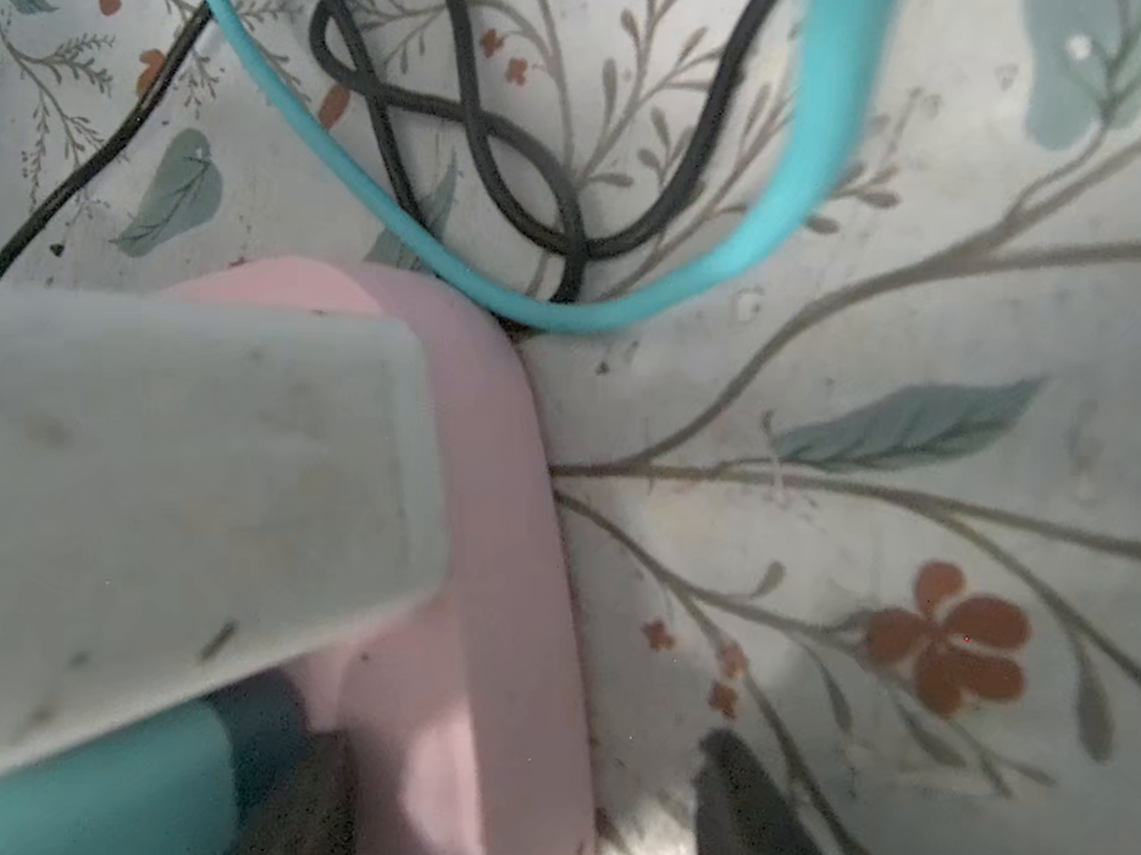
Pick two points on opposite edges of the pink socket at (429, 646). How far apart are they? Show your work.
Real size ~ 3.6 cm
Opposite edges: (290, 675), (573, 618)
Size in pixels = sqrt((573 - 290)**2 + (675 - 618)**2) = 289 px
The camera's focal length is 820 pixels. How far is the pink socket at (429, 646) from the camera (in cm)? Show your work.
Distance from the camera = focal length * real size / size in pixels = 820 * 3.6 / 289 = 10.2 cm
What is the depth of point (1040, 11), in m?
0.090
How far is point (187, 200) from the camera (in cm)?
16.4
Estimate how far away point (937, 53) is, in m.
0.096
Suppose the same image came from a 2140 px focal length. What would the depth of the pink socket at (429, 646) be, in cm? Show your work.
Distance from the camera = focal length * real size / size in pixels = 2140 * 3.6 / 289 = 26.7 cm
